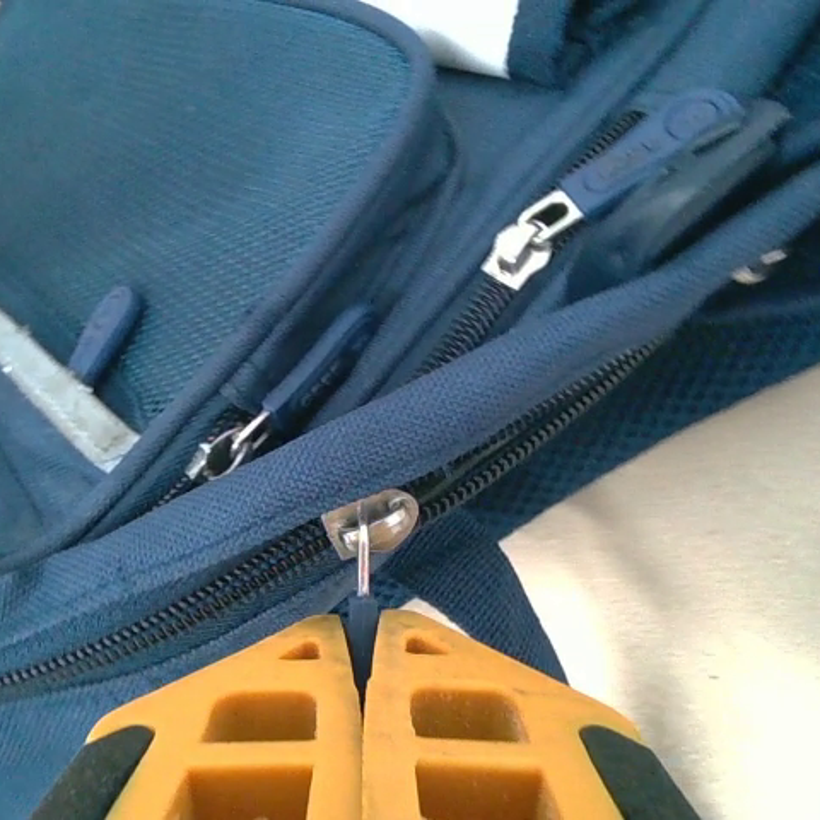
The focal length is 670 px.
Question: gripper axis vs the zip at [164, 617]: inside 5 cm?
Answer: yes

Question: How far is the zip at [164, 617] beyond where the jaws currently end, along the gripper axis in centimeters? Leave out the unit.
Answer: 1.1

